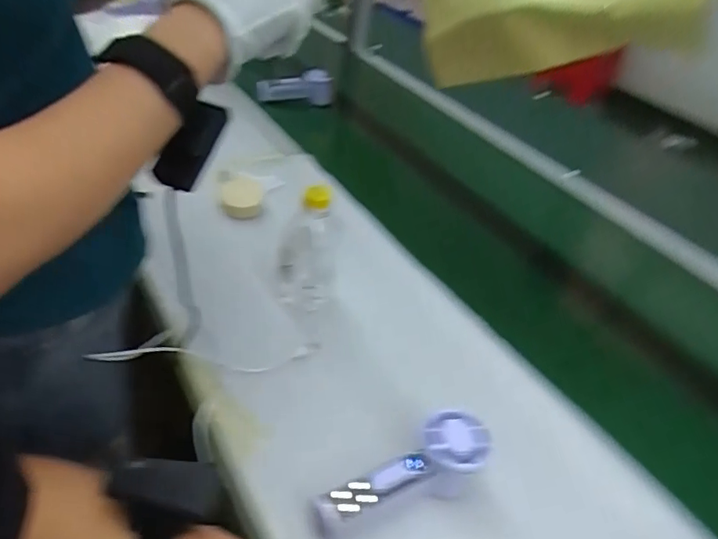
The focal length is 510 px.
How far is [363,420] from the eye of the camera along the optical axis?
0.59 metres

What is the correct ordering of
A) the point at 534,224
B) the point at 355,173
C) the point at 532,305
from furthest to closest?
the point at 532,305, the point at 534,224, the point at 355,173

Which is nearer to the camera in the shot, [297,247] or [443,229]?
[297,247]

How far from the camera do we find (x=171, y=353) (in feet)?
1.61

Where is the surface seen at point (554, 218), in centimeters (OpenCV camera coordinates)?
(47.6, -12.6, 130.0)

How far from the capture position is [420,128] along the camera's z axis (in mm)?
1150

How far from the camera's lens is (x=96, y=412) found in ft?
1.65

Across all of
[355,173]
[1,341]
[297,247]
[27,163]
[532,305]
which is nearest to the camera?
[27,163]

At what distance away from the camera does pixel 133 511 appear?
1.028 ft

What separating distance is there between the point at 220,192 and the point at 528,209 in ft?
2.74

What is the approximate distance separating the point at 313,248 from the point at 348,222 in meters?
0.06

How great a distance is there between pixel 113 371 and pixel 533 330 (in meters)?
1.34

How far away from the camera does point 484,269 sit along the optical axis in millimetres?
1568

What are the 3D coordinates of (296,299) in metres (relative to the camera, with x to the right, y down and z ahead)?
(-0.074, 0.035, 0.597)

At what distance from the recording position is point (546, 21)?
1.506 feet

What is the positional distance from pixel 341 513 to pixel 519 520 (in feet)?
0.65

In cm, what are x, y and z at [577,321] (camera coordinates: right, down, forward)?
(59.7, 14.2, 146.6)

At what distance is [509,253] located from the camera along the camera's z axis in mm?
1449

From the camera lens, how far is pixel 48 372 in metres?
0.43

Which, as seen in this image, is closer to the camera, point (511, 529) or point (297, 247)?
point (511, 529)

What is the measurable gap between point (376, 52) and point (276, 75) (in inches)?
20.11

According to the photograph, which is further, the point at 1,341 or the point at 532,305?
the point at 532,305

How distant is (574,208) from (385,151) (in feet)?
1.51
